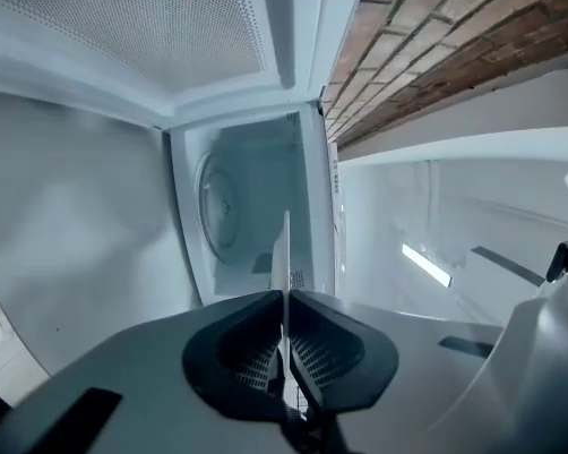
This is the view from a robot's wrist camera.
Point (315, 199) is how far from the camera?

23.4 cm.

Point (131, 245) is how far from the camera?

17.2 cm.

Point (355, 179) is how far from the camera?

309.6 cm.

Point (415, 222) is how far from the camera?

228.2 cm.

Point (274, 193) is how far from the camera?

48.2 cm.

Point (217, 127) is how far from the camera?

22.0 cm.

